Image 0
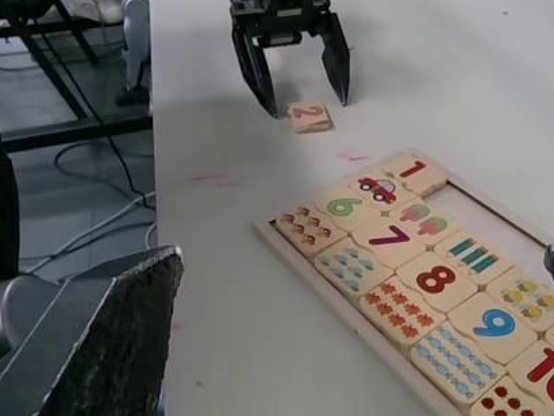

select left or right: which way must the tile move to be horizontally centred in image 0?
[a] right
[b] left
[b] left
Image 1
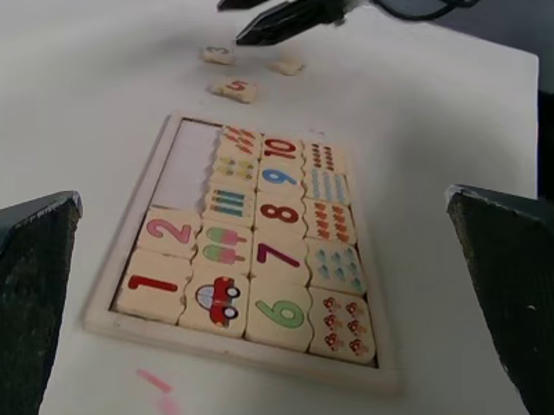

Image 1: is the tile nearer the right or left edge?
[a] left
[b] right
[a] left
